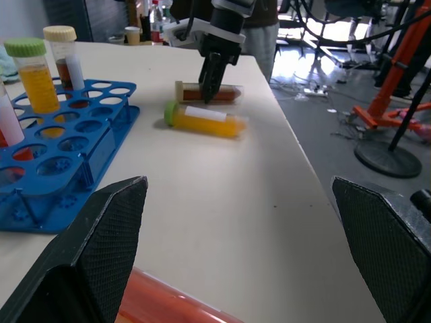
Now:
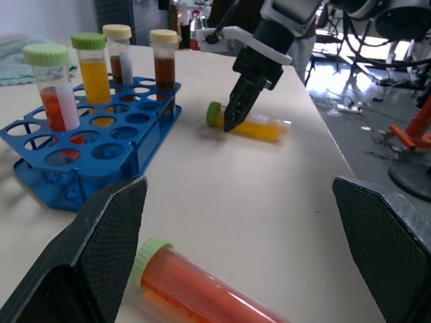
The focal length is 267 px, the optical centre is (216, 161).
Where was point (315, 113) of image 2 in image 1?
[274, 104]
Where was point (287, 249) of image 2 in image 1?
[245, 247]
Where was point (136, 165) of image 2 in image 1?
[89, 176]
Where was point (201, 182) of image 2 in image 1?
[159, 186]
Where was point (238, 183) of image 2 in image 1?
[197, 184]
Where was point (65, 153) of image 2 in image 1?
[8, 171]
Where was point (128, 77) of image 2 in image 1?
[78, 80]
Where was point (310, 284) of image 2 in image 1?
[267, 280]
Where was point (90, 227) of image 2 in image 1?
on the gripper
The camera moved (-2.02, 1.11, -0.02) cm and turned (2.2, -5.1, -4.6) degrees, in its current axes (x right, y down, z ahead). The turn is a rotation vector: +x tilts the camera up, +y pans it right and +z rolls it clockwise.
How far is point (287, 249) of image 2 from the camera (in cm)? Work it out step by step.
In image 1: (245, 247)
Lens distortion: small
Corrected for the turn = (245, 247) rotated by (-2.2, 5.1, 4.6) degrees = (262, 263)
Parallax in x = 262 - 287 = -25 px
Pixels from centre = 262 - 216 = 46 px
Depth = (focal length * move right - pixels from centre * move ahead) / parallax = (267 * (-2.02) - 46 * (-0.02)) / (-25) = (-539.34 - (-0.92)) / (-25) = -538.42 / (-25) = 21.5 cm
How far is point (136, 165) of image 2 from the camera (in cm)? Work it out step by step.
In image 1: (89, 176)
Lens distortion: small
Corrected for the turn = (89, 176) rotated by (-2.2, 5.1, 4.6) degrees = (116, 177)
Parallax in x = 116 - 136 = -20 px
Pixels from centre = 116 - 216 = -100 px
Depth = (focal length * move right - pixels from centre * move ahead) / parallax = (267 * (-2.02) - (-100) * (-0.02)) / (-20) = (-539.34 - 2) / (-20) = -541.34 / (-20) = 27.1 cm
